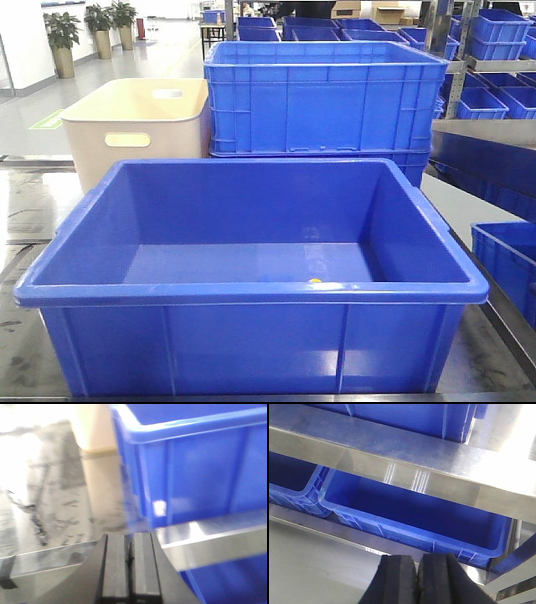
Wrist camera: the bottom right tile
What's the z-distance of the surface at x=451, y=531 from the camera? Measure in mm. 755 mm.
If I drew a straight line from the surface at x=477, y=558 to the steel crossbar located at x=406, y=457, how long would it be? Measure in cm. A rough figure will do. 40 cm.
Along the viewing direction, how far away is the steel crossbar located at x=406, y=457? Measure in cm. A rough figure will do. 27 cm.
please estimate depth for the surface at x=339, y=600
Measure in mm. 1140 mm.
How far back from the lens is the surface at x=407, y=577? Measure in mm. 101 mm.
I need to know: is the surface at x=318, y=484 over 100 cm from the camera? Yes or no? No.
